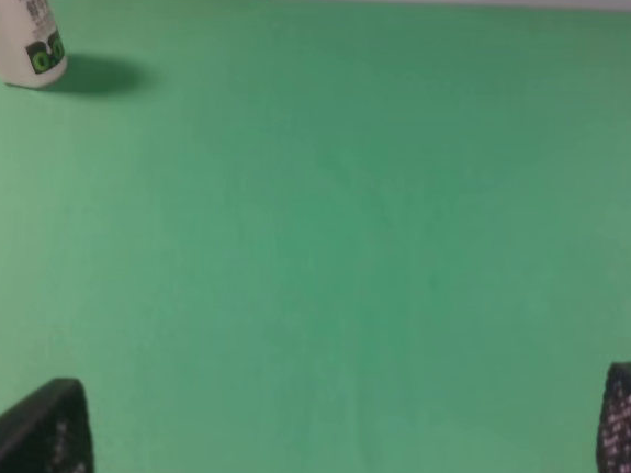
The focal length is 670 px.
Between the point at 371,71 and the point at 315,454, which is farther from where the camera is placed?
the point at 371,71

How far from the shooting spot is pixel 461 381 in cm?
39.1

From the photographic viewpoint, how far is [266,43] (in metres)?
0.60

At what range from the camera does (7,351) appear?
39.8 centimetres

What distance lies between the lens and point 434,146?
0.52 m

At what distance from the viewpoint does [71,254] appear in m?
0.44

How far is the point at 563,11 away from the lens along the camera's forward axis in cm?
64.6

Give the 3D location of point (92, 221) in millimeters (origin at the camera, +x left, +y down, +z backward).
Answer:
(153, -11, -463)

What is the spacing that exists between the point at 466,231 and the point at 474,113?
0.13 m

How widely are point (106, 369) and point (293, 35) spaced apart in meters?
0.35

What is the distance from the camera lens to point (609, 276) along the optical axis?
44.2 cm

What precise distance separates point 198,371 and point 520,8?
1.559 feet

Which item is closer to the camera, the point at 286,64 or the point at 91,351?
the point at 91,351

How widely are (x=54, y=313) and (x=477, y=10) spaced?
18.53 inches

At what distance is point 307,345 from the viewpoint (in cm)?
40.3

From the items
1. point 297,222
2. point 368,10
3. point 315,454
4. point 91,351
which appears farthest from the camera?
point 368,10

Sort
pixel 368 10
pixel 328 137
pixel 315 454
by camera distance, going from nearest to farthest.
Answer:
pixel 315 454 → pixel 328 137 → pixel 368 10

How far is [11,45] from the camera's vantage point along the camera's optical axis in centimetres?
52.1

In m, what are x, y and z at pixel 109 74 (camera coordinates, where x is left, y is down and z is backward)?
(0.174, -0.137, -0.567)

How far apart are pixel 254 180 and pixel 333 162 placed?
0.06 metres

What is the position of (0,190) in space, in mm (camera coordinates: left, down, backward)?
(223, -33, -480)

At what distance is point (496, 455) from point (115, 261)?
262 millimetres

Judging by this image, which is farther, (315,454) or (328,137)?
(328,137)
